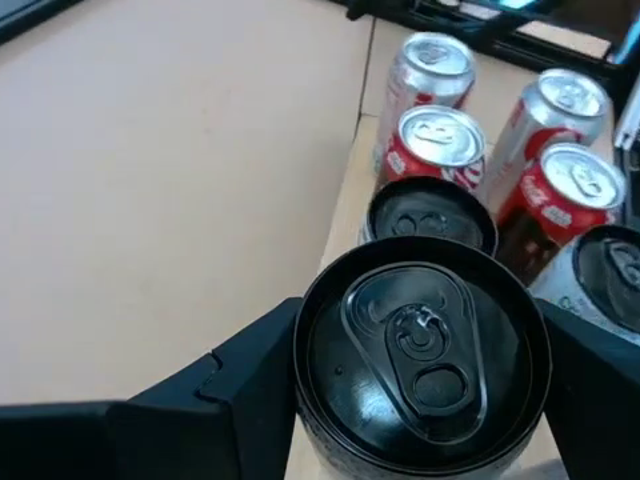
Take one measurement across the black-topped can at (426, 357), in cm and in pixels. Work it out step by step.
Actual size ≈ 5.4 cm
Opposite edges: (295, 356), (549, 359)
Size in pixels = √((549 - 295)² + (359 - 356)²) = 254 px
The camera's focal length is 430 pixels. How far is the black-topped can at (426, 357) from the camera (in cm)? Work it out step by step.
Depth = focal length × actual size / size in pixels = 430 × 5.4 / 254 = 9.1 cm
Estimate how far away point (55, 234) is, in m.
0.384
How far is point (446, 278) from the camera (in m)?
0.096
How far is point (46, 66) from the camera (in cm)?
50.3
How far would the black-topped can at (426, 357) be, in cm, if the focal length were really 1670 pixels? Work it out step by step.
Depth = focal length × actual size / size in pixels = 1670 × 5.4 / 254 = 35.5 cm
